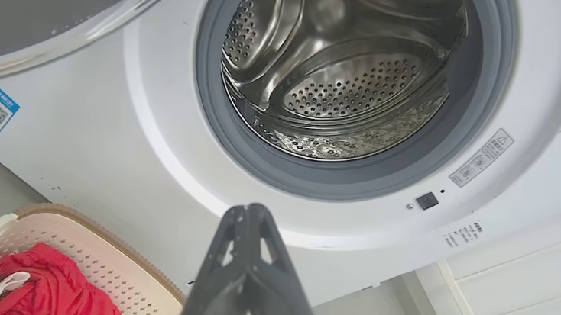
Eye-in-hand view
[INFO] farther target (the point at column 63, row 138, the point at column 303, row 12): point at column 303, row 12
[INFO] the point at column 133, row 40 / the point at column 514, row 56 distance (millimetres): 412
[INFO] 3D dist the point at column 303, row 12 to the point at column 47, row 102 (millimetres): 503
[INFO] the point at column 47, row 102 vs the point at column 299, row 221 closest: point at column 47, row 102
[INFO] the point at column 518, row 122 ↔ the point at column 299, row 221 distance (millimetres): 296
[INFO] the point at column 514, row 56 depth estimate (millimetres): 414
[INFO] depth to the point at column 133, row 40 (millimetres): 430
